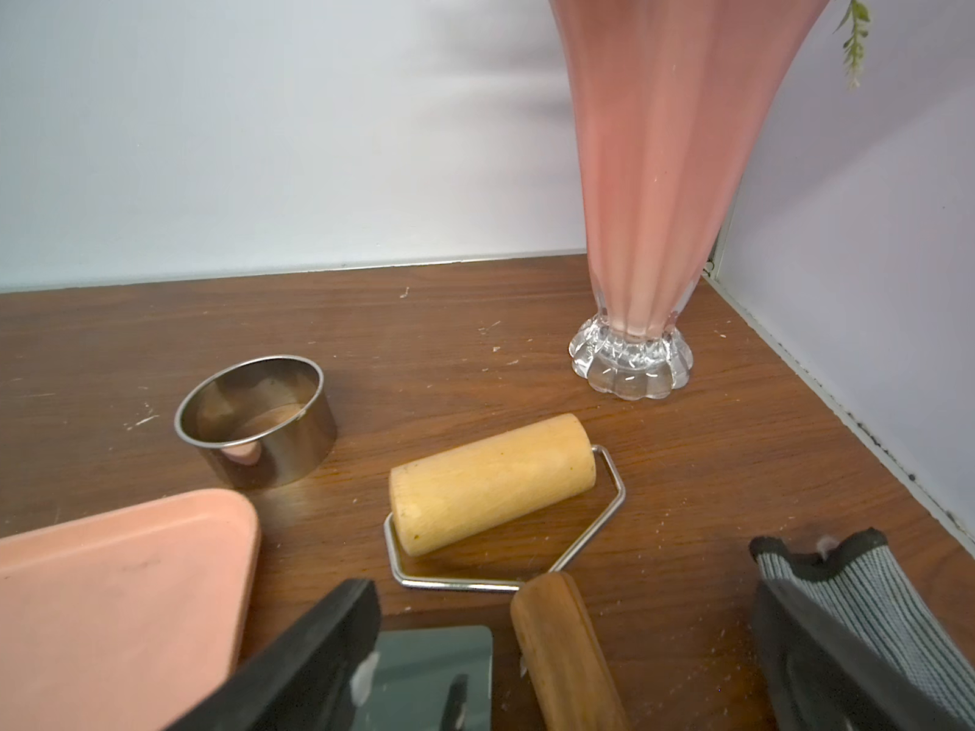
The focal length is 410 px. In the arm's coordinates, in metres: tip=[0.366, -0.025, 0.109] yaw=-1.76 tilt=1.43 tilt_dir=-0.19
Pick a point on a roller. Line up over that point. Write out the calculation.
Roller: at (493, 484)
Where the gripper would land: (544, 723)
Error right in the picture ≈ -0.024 m
Error up in the picture ≈ 0.078 m
Picture right, in the arm's axes = (cos(yaw), sin(yaw)) = (cos(-1.76), sin(-1.76)) = (-0.188, -0.982)
Picture up, in the arm's axes = (-sin(yaw), cos(yaw)) = (0.982, -0.188)
Move = error right · picture right + error up · picture up = -0.024 · (-0.188, -0.982) + 0.078 · (0.982, -0.188) = (0.081, 0.009) m
Target = tip + move = (0.366, -0.025) + (0.081, 0.009) = (0.447, -0.016) m
Distance to move = √(0.081² + 0.009²) = 0.081 m
Lined up already (within 0.02 m)? 0.081 ≥ 0.02, so no
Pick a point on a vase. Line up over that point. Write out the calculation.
Vase: at (634, 353)
Where the gripper would land: (544, 723)
Error right in the picture ≈ 0.062 m
Error up in the picture ≈ 0.199 m
Picture right, in the arm's axes = (cos(yaw), sin(yaw)) = (cos(-1.76), sin(-1.76)) = (-0.188, -0.982)
Picture up, in the arm's axes = (-sin(yaw), cos(yaw)) = (0.982, -0.188)
Move = error right · picture right + error up · picture up = 0.062 · (-0.188, -0.982) + 0.199 · (0.982, -0.188) = (0.184, -0.098) m
Target = tip + move = (0.366, -0.025) + (0.184, -0.098) = (0.550, -0.123) m
Distance to move = √(0.184² + (-0.098)²) = 0.208 m
Lined up already (within 0.02 m)? 0.208 ≥ 0.02, so no
